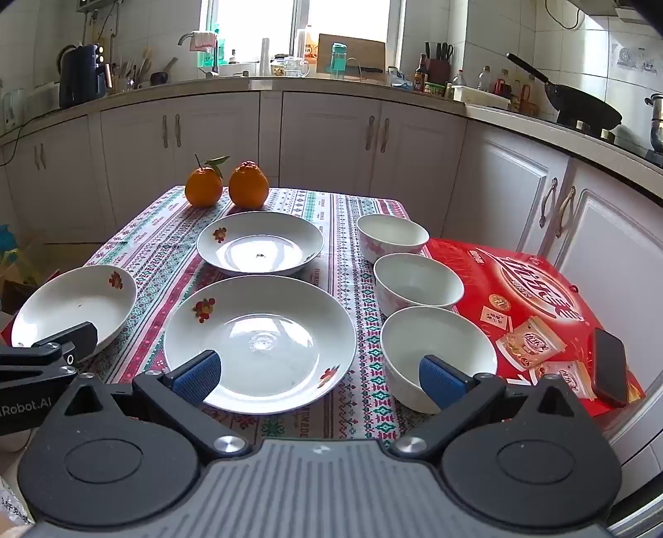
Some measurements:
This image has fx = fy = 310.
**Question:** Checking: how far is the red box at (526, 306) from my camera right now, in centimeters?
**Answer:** Looks like 42.0 cm.

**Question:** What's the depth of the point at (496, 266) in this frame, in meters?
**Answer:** The point at (496, 266) sits about 0.512 m away.

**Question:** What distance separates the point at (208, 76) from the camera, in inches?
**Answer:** It's roughly 45.9 in from the lens.

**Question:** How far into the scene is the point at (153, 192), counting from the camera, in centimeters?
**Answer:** Somewhere near 118.1 cm.

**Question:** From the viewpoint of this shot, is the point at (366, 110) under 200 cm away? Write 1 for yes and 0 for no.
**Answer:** 1

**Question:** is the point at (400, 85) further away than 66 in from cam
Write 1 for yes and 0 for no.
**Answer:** 0

